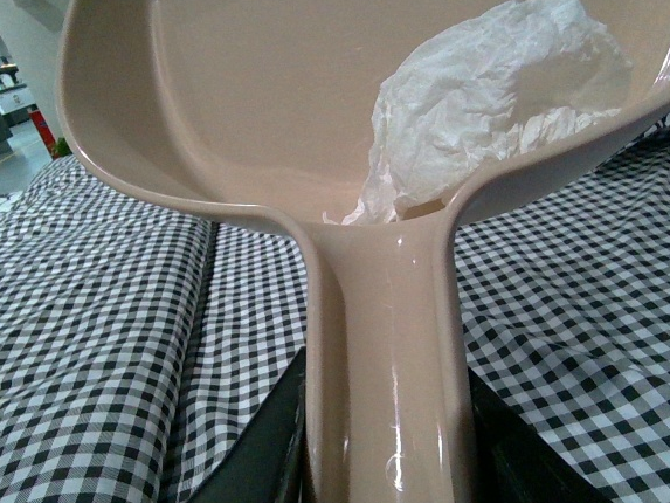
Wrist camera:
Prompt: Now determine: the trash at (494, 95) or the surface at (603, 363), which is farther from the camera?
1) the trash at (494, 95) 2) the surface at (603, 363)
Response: 2

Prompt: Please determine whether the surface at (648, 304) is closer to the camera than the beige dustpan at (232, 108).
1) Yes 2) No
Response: 2

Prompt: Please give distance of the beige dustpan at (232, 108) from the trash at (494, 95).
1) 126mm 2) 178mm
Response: 1

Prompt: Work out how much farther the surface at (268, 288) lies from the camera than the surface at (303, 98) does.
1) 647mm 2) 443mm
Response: 2

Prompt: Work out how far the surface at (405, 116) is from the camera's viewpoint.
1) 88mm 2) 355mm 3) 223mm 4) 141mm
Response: 4

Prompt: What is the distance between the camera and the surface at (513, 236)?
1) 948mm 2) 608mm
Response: 2

